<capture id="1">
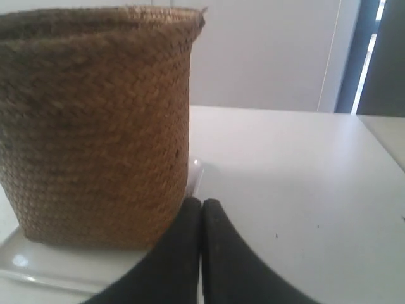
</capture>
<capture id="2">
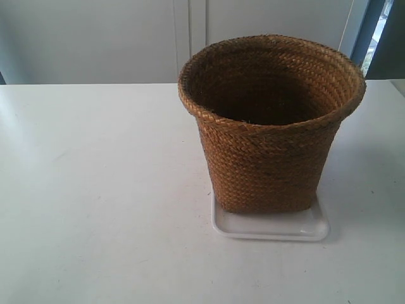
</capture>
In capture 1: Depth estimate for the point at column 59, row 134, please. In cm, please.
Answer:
25.1
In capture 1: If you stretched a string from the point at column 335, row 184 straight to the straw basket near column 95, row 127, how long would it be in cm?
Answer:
34.6
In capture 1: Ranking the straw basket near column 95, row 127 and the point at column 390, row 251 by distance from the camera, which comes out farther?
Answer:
point at column 390, row 251
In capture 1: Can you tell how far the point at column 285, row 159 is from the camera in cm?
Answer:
51.5
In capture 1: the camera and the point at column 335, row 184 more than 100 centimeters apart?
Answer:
no
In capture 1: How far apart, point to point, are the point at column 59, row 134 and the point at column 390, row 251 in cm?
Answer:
34.9
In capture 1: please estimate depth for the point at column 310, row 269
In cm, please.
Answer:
31.8
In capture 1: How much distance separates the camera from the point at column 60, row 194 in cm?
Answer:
28.8
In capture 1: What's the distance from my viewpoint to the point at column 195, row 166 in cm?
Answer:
49.9
